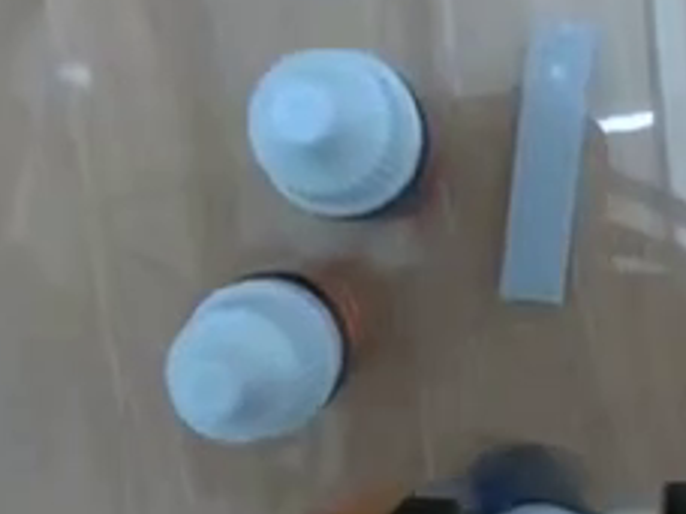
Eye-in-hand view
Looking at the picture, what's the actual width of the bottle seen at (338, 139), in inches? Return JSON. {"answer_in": 0.8}
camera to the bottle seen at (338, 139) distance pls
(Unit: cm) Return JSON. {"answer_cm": 10.2}
